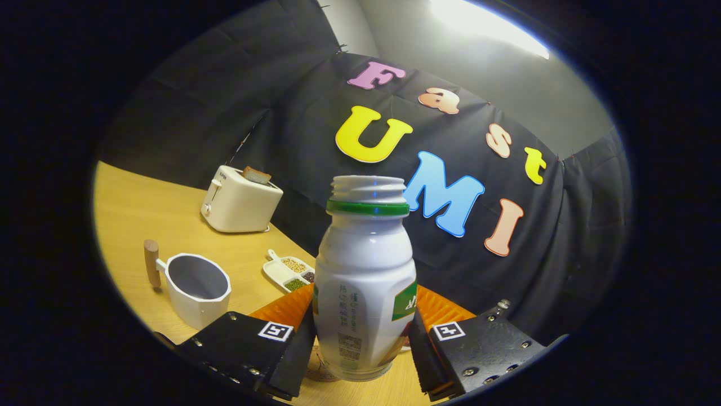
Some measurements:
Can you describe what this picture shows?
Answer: A fisheye view shows a gripper holding a white bottle with a green ring at its neck, with a toaster, a mug and a small divided dish on a table, and colorful letters reading "Fast UMI" on a black cloth behind.
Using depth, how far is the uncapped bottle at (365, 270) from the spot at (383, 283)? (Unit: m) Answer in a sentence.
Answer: That's roughly 0.010 metres.
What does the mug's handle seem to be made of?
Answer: Brown wood
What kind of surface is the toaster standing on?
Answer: It is standing on a light yellowish-brown tabletop that looks like wood.
